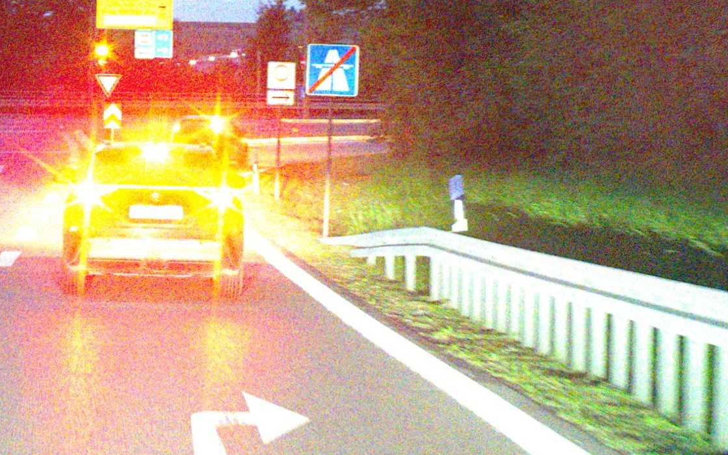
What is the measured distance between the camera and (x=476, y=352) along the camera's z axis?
17627 mm

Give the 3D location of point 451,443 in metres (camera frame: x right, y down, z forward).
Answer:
(0.47, 1.14, 11.87)

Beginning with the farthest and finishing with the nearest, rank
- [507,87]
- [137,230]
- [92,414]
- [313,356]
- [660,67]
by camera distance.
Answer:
[507,87]
[660,67]
[137,230]
[313,356]
[92,414]

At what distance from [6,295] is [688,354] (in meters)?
10.4

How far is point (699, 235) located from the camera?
19306 mm

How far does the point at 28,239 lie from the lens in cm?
3316

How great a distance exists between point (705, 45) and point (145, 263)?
26.0 feet

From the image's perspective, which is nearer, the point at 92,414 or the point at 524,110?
the point at 92,414

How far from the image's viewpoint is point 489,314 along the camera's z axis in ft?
70.0

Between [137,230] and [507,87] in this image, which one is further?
[507,87]

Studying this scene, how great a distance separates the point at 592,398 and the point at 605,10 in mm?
14364

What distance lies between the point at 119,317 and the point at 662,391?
578 centimetres

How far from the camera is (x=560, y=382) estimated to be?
603 inches

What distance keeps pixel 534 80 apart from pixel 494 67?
9.11ft

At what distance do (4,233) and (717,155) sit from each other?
1383 cm

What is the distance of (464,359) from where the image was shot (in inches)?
666

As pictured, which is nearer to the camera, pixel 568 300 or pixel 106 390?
pixel 106 390

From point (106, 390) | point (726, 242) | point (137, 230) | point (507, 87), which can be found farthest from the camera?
point (507, 87)

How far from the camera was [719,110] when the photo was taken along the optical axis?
23736mm

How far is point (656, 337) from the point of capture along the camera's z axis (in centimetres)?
1441

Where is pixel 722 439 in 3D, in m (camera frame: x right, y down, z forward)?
(2.15, 1.26, 13.49)

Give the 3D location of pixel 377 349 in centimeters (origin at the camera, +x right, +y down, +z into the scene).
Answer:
(10, 96, 1762)

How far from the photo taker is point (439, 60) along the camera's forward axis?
43165 mm
